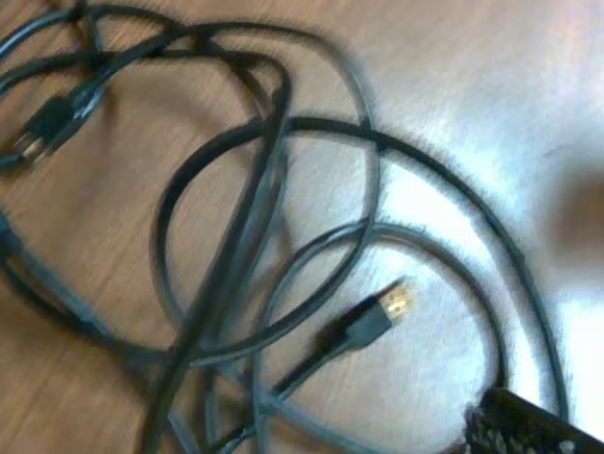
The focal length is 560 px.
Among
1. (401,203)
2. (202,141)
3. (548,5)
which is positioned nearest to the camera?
(202,141)

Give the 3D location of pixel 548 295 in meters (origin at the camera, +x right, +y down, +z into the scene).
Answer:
(0.113, 0.032, 0.277)

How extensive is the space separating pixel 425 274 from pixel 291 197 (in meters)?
0.068

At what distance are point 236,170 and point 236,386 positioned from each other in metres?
0.091

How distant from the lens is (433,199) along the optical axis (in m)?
0.274

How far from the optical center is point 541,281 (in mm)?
279

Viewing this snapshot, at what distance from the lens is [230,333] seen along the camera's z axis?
217 millimetres

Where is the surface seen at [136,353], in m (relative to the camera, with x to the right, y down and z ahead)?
(-0.062, 0.047, 0.200)

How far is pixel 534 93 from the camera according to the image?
12.79 inches

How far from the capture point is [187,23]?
0.262m

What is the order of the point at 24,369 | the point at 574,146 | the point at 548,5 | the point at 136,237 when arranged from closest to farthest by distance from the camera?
the point at 24,369 → the point at 136,237 → the point at 574,146 → the point at 548,5

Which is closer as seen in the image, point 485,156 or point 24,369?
point 24,369

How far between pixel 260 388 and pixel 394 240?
0.301ft

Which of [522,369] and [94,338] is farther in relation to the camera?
[522,369]

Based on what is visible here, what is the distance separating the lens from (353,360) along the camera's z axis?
23.1cm

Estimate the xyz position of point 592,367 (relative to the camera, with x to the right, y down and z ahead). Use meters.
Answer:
(0.129, 0.063, 0.271)

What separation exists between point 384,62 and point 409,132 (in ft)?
0.137

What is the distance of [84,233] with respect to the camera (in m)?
0.210

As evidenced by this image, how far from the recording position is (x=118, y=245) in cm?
21.3

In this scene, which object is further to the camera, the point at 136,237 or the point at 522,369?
the point at 522,369

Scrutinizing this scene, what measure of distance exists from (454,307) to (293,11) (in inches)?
6.52

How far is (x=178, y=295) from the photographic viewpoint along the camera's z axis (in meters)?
0.215

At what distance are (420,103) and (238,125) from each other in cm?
9.9
